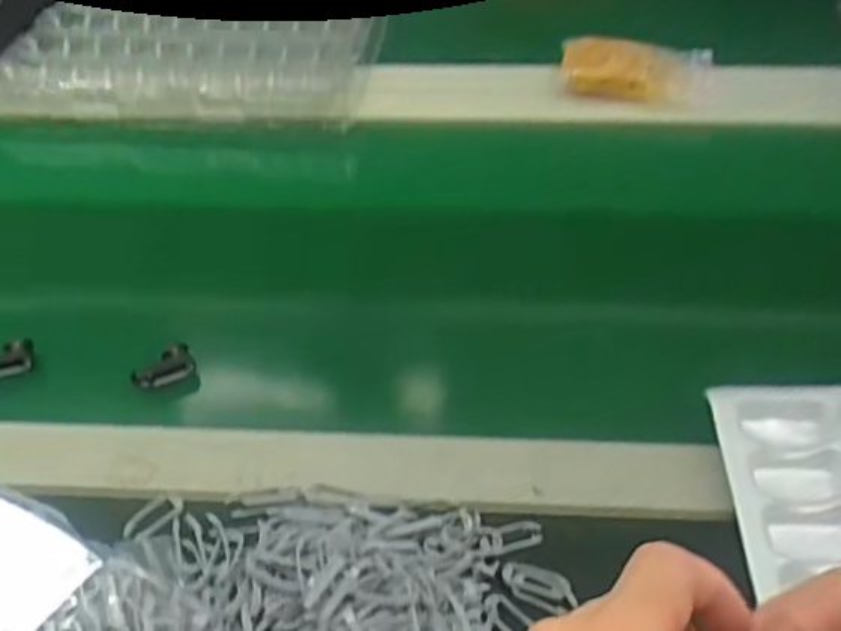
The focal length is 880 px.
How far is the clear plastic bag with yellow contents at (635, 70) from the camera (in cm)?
69.1
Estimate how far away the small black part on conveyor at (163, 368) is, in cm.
50.6
